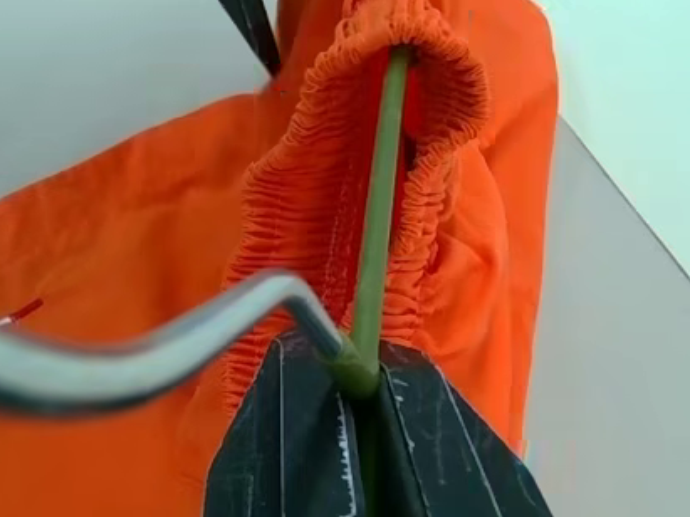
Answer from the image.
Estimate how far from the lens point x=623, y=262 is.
Roughly 0.301 m.
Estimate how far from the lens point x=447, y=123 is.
Roughly 0.120 m.
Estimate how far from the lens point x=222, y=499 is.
Roughly 0.063 m.
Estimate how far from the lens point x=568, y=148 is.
Roughly 0.342 m.
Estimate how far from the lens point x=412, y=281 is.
Roughly 0.123 m.
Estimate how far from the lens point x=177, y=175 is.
Roughly 0.283 m.
